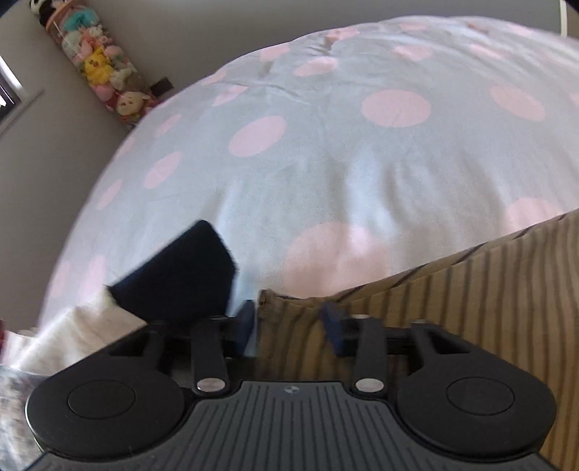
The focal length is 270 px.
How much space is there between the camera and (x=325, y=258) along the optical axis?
0.582 ft

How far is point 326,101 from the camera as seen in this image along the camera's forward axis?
0.921ft

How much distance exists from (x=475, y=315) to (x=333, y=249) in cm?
10.0

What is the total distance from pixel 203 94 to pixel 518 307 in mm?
576

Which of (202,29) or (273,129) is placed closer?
(273,129)

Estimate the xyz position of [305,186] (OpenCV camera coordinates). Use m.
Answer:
(0.012, -0.046, 0.218)

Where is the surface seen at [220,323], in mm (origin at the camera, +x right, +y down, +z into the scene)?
(-27, 31, 98)

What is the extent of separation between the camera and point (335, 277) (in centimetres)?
16.8

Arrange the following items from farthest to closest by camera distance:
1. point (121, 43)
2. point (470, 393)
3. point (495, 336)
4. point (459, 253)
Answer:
point (121, 43) > point (459, 253) > point (495, 336) > point (470, 393)

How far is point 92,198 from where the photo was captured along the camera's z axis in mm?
435

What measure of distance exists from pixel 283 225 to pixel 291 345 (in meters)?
0.099

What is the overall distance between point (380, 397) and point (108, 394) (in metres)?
0.067

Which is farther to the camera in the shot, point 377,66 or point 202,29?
point 202,29

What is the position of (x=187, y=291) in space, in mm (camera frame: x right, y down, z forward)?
(-49, 23, 120)

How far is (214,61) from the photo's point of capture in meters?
1.150

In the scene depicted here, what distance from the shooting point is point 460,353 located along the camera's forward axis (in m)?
0.070

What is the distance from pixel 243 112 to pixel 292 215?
218 millimetres

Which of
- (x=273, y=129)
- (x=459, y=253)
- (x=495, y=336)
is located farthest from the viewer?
(x=273, y=129)

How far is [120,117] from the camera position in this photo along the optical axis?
46.06 inches

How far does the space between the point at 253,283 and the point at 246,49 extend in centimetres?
135.6

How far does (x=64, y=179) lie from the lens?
35.66 inches

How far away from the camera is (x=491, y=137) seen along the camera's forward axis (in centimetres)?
17.8

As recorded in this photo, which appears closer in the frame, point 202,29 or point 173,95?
point 202,29
